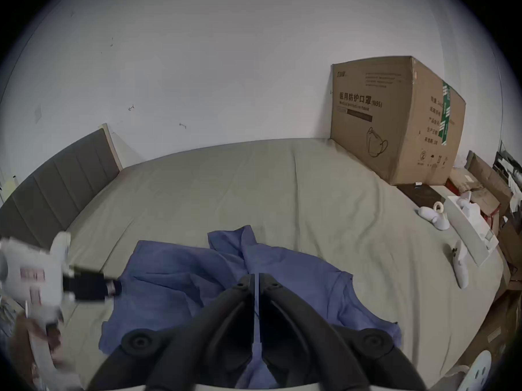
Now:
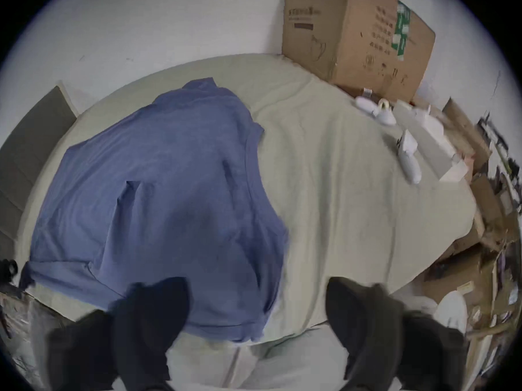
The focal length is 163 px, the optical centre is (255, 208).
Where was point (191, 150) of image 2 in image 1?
[311, 303]
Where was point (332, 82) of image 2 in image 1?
[393, 183]
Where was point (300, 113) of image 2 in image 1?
[389, 244]
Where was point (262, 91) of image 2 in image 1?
[349, 212]
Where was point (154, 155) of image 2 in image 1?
hidden
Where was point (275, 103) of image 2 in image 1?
[366, 231]
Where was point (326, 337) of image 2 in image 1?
out of view
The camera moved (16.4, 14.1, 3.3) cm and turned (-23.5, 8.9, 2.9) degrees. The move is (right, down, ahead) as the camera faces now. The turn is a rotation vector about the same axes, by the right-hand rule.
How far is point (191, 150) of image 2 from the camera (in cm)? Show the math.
In image 1: (311, 303)
Lens distortion: too large to triangulate
Depth ≈ 24.8 cm
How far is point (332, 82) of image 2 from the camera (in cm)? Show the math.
In image 1: (393, 183)
Lens distortion: too large to triangulate
Depth ≈ 43.6 cm
